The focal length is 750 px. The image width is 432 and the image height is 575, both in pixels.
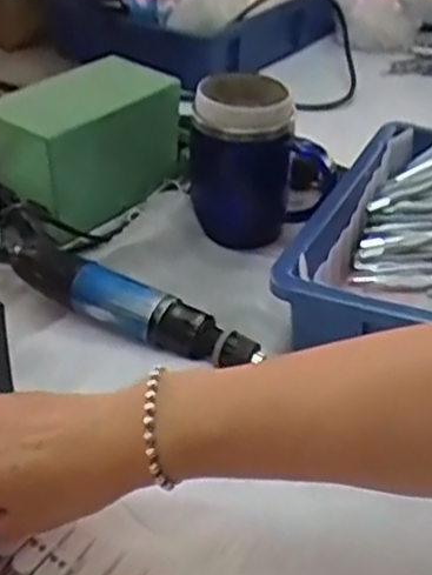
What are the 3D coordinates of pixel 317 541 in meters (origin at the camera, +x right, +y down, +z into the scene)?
(0.055, 0.138, 0.393)

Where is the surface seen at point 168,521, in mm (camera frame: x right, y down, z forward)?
(-27, 133, 416)

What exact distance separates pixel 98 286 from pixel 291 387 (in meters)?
0.261

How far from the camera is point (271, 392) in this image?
327 mm

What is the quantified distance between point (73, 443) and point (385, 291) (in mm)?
332

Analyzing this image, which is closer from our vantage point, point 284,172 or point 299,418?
point 299,418

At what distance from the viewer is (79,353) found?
55.3cm

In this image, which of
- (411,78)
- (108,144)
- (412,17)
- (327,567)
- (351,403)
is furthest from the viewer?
(412,17)

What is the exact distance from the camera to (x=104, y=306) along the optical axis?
0.551 metres

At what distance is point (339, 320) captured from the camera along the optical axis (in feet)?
1.584

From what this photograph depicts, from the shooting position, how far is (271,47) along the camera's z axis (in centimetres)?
113.6

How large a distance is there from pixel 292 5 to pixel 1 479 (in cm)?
92.5

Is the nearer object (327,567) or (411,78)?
(327,567)

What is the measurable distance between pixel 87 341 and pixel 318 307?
0.180 meters

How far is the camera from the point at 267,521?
40.4 centimetres

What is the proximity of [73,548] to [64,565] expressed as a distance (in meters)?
0.012

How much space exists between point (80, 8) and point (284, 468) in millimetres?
833

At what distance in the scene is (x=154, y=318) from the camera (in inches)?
21.08

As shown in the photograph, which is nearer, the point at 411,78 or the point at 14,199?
the point at 14,199

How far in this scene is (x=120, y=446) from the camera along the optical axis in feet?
1.123

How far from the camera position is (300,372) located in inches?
12.80

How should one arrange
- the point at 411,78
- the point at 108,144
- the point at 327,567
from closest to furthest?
1. the point at 327,567
2. the point at 108,144
3. the point at 411,78

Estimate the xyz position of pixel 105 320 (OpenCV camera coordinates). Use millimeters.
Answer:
(-82, 25, 554)
